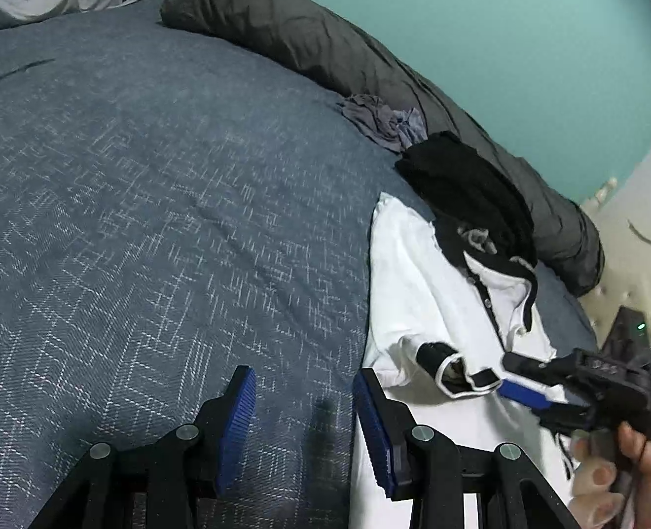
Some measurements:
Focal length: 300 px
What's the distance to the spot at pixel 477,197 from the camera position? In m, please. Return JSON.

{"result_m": 0.455}

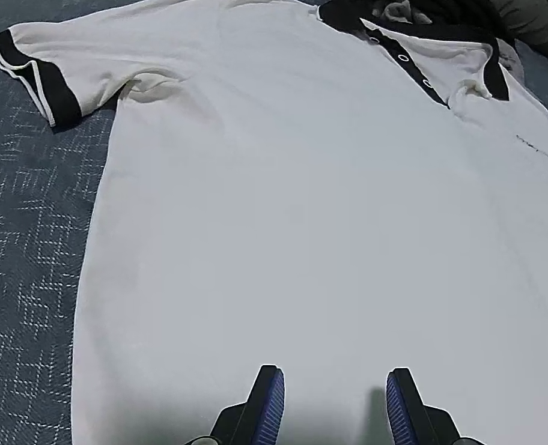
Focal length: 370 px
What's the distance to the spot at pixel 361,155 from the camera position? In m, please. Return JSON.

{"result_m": 0.205}

